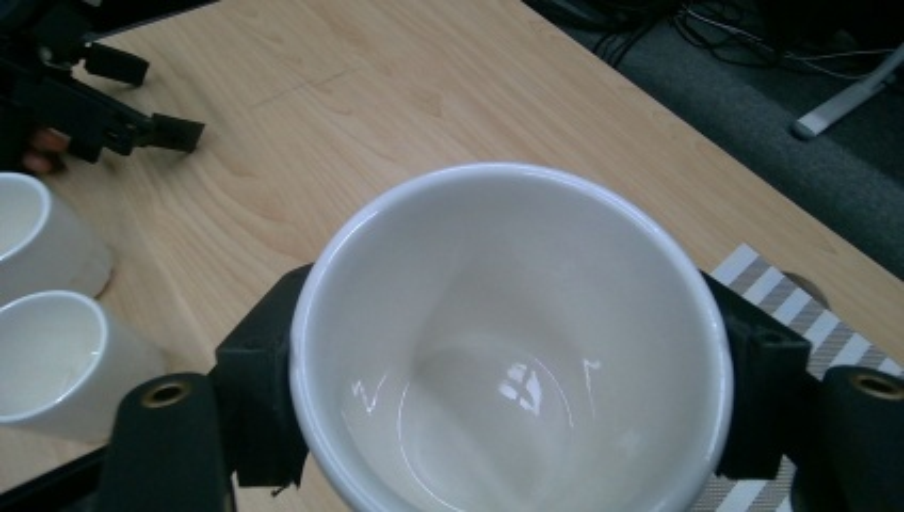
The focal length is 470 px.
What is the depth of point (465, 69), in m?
0.435
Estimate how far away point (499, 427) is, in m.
0.098
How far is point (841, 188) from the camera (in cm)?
129.2
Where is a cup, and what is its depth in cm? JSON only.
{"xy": [512, 342], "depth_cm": 10.8}
